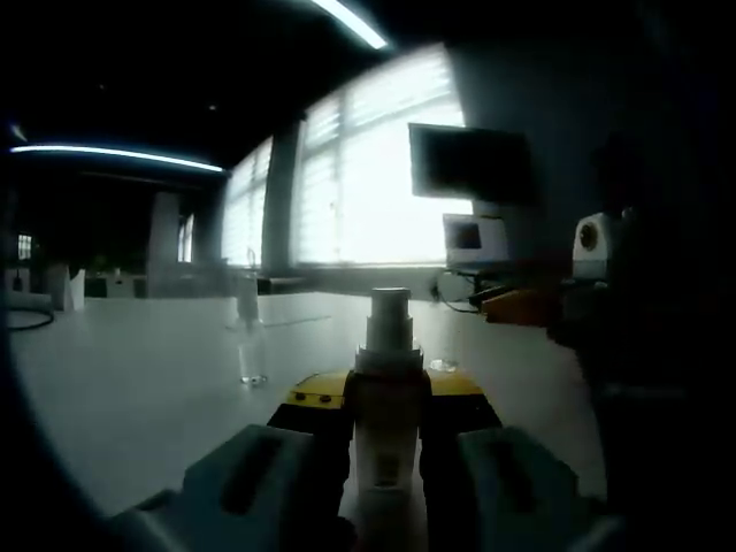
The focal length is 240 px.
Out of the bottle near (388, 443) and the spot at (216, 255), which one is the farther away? the spot at (216, 255)
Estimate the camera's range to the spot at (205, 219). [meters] 3.82 m
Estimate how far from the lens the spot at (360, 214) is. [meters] 1.80 m
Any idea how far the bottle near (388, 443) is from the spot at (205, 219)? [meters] 5.04 m
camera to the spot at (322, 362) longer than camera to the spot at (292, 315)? no
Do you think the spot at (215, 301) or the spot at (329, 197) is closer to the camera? the spot at (215, 301)
